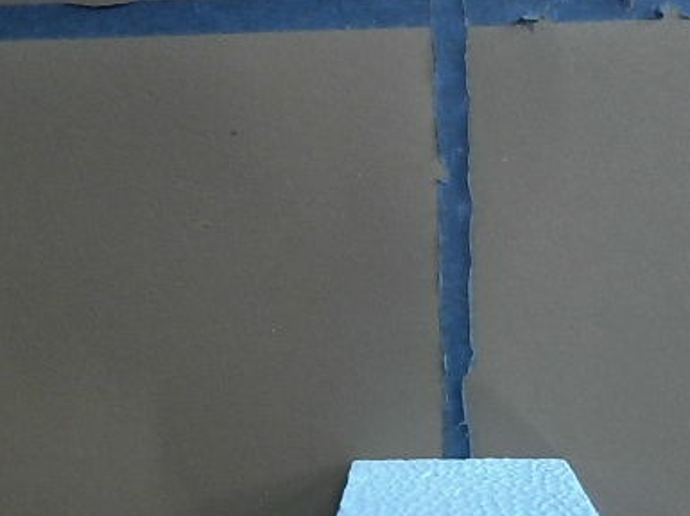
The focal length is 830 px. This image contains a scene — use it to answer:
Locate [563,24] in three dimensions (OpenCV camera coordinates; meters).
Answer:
(0.060, -0.065, 0.227)

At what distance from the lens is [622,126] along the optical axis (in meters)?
0.23

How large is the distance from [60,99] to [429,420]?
136 mm

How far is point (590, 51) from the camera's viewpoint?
0.23m

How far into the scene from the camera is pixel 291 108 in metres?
0.23

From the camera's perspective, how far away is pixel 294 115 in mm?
234

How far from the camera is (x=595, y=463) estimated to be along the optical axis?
0.755ft

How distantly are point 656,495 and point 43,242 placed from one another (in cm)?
18.7

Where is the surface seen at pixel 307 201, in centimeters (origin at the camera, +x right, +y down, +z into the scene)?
(-1.0, -1.6, 23.4)

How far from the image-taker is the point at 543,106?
0.23 metres

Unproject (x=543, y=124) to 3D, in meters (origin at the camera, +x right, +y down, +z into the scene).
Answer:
(0.055, -0.037, 0.228)

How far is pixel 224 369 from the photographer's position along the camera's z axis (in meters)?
0.24

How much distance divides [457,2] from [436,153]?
4.2 cm

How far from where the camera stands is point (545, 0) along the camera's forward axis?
22.7 cm

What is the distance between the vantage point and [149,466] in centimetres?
24.1

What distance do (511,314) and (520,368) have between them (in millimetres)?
15

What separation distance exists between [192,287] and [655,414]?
135 millimetres

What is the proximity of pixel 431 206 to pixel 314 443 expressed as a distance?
74 millimetres
